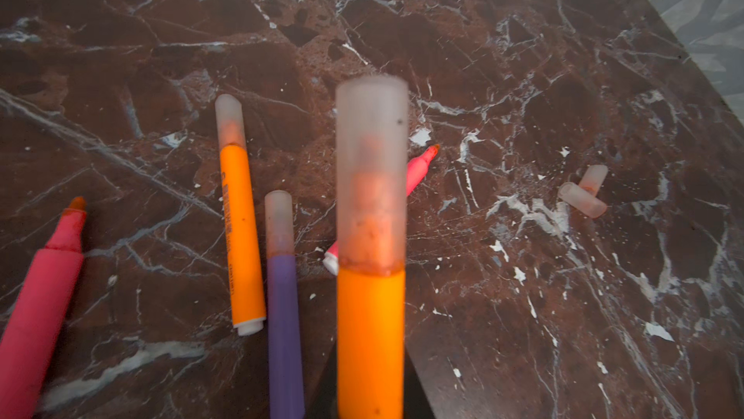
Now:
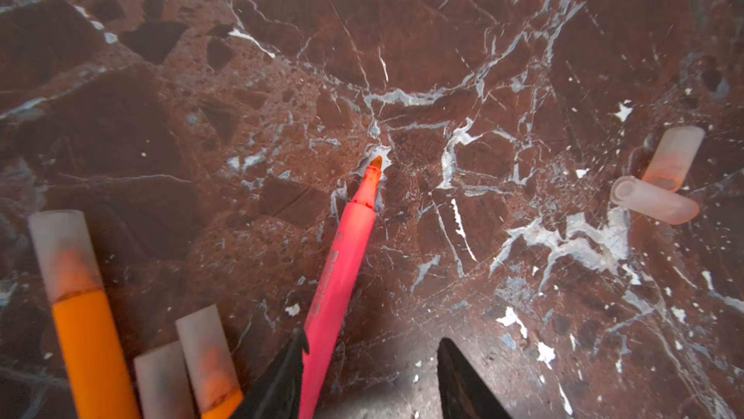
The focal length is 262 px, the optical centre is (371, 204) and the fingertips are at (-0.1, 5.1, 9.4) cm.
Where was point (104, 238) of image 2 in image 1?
[248, 128]
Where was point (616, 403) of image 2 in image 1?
[563, 318]
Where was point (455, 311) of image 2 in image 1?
[464, 233]
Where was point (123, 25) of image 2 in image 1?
[281, 21]
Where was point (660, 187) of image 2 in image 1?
[585, 190]
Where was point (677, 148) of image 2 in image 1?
[594, 173]
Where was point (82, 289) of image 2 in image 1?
[241, 145]
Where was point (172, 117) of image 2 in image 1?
[302, 76]
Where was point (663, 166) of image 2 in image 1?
[586, 182]
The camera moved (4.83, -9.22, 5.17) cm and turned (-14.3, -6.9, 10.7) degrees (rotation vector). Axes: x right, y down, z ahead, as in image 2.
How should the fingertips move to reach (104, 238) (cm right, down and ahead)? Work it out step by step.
Match in image 1: (248, 128)
Lens distortion: small
Without the rotation = (248, 128) rotated by (14.3, 6.9, -10.7) degrees = (256, 80)
Disparity in y = 80 - 238 = -158 px
Pixels from centre = 80 - 204 = -124 px
Depth = (focal length * move down - pixels from centre * move ahead) / disparity = (262 * (-9.22) - (-124) * 5.17) / (-158) = (-2415.64 - (-641.08)) / (-158) = -1774.56 / (-158) = 11.2 cm
Right of the camera = (x - centre x) * depth / focal length = (104 - 371) * 11.2 / 262 = -11.4 cm
Down from the camera = (y - centre y) * depth / focal length = (238 - 204) * 11.2 / 262 = 1.5 cm
Offset = (right, down, depth) - fingertips = (-11.4, 1.5, 11.2) - (-0.1, 5.1, 9.4) = (-11.3, -3.6, 1.8) cm
Would closing now pinch that exact spot? no
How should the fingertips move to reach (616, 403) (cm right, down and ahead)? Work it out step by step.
Match in image 1: (563, 318)
Lens distortion: small
Without the rotation = (563, 318) rotated by (14.3, 6.9, -10.7) degrees = (616, 213)
Disparity in y = 213 - 403 = -190 px
Pixels from centre = 213 - 204 = 9 px
Depth = (focal length * move down - pixels from centre * move ahead) / disparity = (262 * (-9.22) - 9 * 5.17) / (-190) = (-2415.64 - 46.53) / (-190) = -2462.17 / (-190) = 13.0 cm
Right of the camera: about 12.2 cm
Down from the camera: about 9.2 cm
Offset = (right, down, depth) - fingertips = (12.2, 9.2, 13.0) - (-0.1, 5.1, 9.4) = (12.3, 4.1, 3.6) cm
Would closing now pinch that exact spot? no
